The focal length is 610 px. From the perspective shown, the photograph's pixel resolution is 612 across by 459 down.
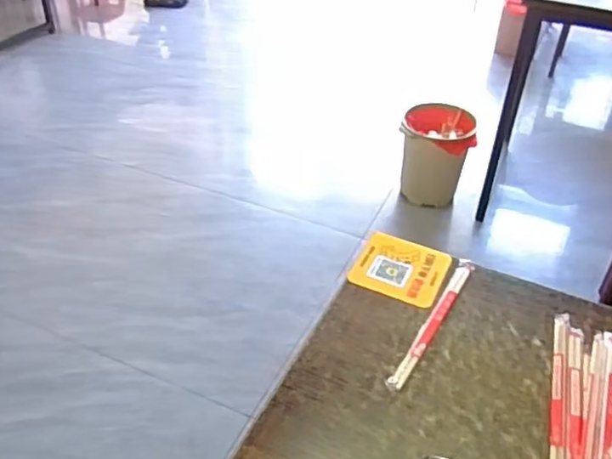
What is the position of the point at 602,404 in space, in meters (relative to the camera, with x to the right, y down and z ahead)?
(0.274, 0.162, 0.561)

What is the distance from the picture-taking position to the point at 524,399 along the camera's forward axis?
574 millimetres

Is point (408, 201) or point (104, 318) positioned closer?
point (104, 318)

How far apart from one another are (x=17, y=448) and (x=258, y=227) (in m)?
1.06

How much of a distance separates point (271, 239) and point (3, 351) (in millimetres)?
888

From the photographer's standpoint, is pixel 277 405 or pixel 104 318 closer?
pixel 277 405

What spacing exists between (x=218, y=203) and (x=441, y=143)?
0.85 metres

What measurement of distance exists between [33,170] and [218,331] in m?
1.16

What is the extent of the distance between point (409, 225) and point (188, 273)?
2.668 feet

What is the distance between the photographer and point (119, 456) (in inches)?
52.35

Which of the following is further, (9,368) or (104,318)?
(104,318)

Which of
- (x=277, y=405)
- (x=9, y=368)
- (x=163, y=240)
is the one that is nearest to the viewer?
(x=277, y=405)

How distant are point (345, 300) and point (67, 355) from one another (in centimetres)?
114.9

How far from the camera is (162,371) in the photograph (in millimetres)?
1542

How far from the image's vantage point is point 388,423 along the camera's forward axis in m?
0.55

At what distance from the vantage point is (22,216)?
204.6cm

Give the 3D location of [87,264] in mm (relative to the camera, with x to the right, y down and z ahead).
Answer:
(-687, 111, 1904)

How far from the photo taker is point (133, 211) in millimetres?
2236

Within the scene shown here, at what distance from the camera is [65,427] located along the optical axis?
54.75 inches

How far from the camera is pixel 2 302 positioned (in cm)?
172.0

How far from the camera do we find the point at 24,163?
234.4 centimetres

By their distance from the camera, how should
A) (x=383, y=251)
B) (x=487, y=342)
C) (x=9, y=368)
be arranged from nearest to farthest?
(x=487, y=342) → (x=383, y=251) → (x=9, y=368)

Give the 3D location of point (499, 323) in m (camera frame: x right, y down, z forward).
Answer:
(0.209, 0.101, 0.654)
